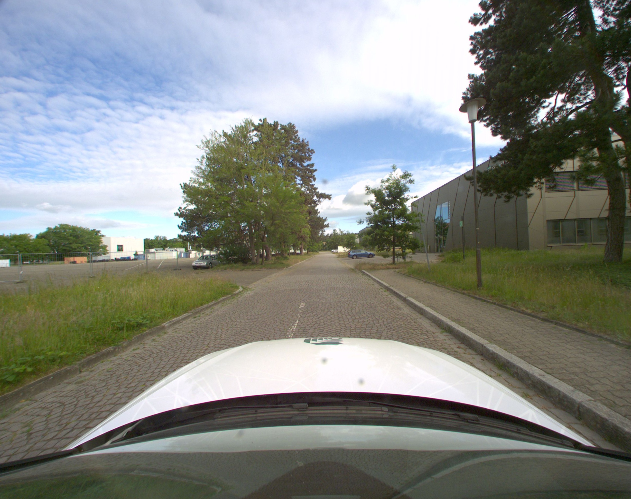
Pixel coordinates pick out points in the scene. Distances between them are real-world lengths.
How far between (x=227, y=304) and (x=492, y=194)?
12.9 m

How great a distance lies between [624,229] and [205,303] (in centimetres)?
1692

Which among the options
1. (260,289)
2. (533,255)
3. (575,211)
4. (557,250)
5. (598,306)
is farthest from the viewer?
(575,211)

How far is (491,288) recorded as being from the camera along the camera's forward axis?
6.56m

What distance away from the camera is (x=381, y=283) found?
1026cm

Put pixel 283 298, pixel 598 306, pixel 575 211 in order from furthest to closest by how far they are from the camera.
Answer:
pixel 575 211, pixel 283 298, pixel 598 306

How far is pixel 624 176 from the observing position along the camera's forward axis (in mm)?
5809

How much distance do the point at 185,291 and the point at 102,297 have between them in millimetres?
1954

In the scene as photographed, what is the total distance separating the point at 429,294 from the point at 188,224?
27.4 m

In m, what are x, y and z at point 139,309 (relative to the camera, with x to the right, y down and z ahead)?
(-4.16, 1.41, 5.46)

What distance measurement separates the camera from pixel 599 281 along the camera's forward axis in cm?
666

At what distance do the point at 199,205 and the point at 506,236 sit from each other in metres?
32.6

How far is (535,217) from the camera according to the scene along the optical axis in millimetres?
20032

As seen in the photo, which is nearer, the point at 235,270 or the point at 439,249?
the point at 235,270

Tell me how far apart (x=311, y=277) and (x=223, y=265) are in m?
13.1

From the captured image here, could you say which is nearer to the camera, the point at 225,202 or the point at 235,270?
the point at 235,270

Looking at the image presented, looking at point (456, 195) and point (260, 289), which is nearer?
point (260, 289)

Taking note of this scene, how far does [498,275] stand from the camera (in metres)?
7.12

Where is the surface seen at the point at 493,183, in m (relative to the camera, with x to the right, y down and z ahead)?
(8.76, -3.20, 11.90)

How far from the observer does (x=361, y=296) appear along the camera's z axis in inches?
306

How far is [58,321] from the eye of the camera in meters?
3.91

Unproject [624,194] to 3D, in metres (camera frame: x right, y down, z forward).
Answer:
(12.67, -2.20, 9.82)

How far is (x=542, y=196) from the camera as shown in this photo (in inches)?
792
